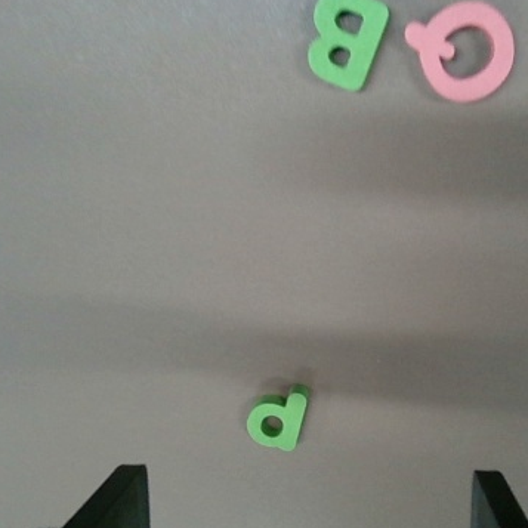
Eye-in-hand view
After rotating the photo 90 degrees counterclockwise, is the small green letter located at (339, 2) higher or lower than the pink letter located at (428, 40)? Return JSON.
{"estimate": "lower"}
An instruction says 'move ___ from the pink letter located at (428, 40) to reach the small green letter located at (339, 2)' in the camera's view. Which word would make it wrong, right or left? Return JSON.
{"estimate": "right"}
